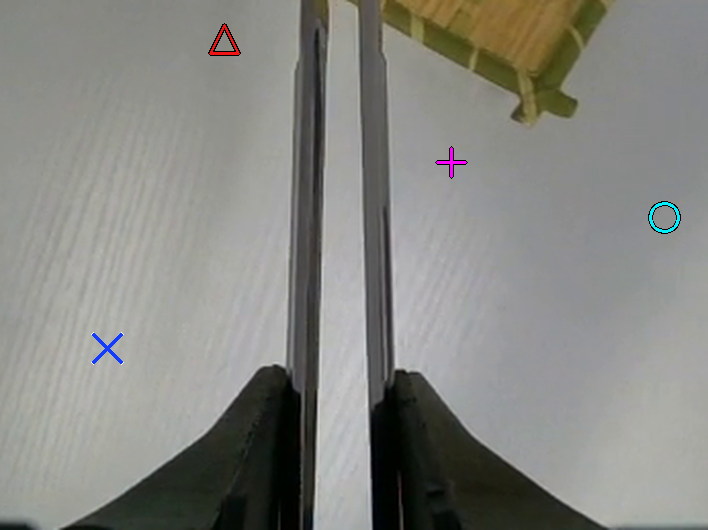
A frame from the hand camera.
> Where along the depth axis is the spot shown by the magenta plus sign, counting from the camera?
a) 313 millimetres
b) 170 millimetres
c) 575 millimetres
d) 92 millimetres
a
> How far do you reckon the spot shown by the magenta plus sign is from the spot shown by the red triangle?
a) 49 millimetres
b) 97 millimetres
b
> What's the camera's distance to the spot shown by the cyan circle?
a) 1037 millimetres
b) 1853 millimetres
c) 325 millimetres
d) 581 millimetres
c
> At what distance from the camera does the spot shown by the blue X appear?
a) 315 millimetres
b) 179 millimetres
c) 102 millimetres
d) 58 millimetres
a
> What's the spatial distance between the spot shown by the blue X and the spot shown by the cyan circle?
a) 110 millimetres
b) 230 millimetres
b
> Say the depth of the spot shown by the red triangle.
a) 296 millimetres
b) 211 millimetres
a
